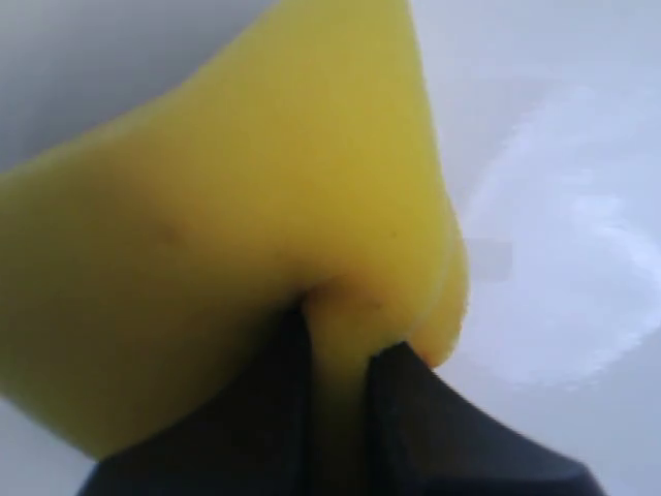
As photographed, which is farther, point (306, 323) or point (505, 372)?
point (505, 372)

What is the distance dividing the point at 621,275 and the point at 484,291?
0.131 ft

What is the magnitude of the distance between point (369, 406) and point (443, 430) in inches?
0.45

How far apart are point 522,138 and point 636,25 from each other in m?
0.041

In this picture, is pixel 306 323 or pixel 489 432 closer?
pixel 489 432

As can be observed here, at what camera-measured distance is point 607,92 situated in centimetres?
14.2

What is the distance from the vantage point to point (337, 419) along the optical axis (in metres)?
0.086

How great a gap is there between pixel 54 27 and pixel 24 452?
136 millimetres

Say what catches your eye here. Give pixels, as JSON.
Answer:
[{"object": "yellow sponge", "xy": [228, 218]}]

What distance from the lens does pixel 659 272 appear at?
0.150 meters

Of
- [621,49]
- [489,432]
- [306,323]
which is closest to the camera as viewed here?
[489,432]

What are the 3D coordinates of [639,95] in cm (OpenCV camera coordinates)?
(8.5, -3.6, 14.1)

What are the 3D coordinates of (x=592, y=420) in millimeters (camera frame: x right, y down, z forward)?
(84, 62, 165)

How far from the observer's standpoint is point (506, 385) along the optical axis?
0.539 feet

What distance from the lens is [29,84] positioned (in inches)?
5.70

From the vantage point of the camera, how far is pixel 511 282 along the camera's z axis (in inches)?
6.14

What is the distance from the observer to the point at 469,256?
0.154m

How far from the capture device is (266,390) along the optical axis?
0.257ft
